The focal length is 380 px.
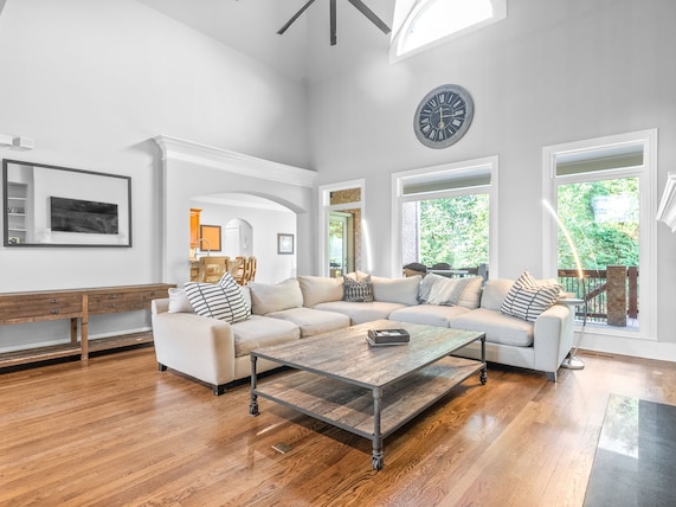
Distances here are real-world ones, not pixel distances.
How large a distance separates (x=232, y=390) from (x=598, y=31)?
5.29m

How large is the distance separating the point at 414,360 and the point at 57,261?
164 inches

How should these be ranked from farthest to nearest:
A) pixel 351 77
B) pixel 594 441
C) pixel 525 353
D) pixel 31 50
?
1. pixel 351 77
2. pixel 31 50
3. pixel 525 353
4. pixel 594 441

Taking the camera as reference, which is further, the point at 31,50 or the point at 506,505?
the point at 31,50

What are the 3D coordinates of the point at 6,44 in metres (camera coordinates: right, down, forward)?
(-3.40, -2.15, 3.99)

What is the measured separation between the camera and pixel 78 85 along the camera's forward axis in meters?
4.47

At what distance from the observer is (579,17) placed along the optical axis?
13.9 ft

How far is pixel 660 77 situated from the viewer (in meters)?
3.81

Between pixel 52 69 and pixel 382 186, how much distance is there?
4.38 metres

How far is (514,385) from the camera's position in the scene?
315 centimetres

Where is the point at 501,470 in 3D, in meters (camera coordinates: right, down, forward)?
(0.84, 1.12, 1.93)

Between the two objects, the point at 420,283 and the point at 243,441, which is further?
the point at 420,283

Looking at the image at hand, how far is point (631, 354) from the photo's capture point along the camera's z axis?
399cm

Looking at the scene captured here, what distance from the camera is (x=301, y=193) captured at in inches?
275

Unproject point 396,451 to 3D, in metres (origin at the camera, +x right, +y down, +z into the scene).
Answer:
(0.33, 1.11, 2.11)

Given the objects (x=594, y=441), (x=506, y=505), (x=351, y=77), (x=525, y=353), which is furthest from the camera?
(x=351, y=77)

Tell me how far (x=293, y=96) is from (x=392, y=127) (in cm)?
219

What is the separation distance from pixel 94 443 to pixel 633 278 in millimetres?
5066

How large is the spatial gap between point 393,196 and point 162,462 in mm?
4725

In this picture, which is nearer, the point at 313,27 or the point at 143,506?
the point at 143,506

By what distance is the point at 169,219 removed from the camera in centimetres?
513

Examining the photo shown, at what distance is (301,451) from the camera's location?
213 centimetres

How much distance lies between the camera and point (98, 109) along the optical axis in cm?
462
